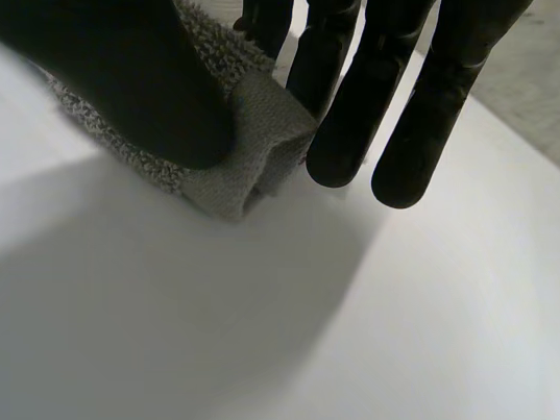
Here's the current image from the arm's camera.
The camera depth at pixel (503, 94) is 532 millimeters.
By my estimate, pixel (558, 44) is 485 millimeters from the camera.
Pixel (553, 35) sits 484 millimeters from the camera.
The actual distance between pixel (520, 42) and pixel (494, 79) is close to 51 millimeters.
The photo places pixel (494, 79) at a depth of 530 millimeters.
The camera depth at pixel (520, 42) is 501 millimeters.
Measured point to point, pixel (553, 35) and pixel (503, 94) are 82 millimeters apart.
